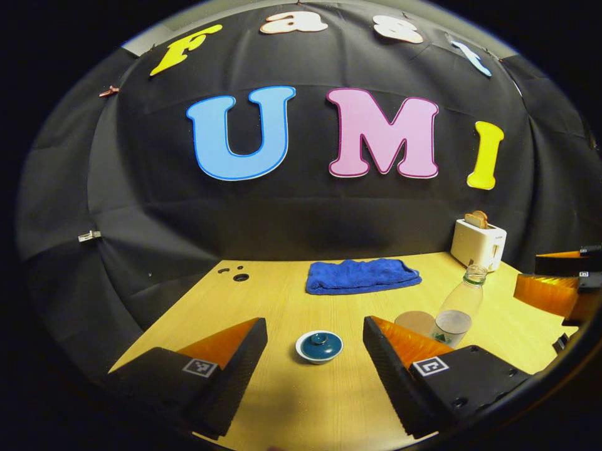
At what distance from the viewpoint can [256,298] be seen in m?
0.501

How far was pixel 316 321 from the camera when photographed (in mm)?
398

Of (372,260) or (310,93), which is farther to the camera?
(372,260)

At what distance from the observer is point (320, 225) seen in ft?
2.041

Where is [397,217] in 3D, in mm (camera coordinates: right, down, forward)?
(312, -33, 594)

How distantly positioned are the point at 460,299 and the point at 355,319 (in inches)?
10.51

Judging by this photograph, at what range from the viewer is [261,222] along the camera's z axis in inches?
24.78

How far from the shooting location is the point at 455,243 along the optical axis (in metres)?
0.594

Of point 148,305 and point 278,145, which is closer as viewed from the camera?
point 278,145

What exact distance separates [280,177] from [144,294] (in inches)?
28.44

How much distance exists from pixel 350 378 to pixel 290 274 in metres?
0.430

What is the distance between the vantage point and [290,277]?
0.612 meters

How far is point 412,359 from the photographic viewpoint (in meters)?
0.072

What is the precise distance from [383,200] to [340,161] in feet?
0.622

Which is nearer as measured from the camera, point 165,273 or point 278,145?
point 278,145

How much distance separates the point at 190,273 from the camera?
2.299 ft

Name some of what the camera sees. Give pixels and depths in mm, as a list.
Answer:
- wooden desk (283,300): 487 mm
- white toaster (478,244): 455 mm
- teacup (318,347): 267 mm
- folded blue towel (363,276): 534 mm

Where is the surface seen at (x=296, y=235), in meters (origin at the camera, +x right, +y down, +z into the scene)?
(-0.015, 0.035, 0.645)
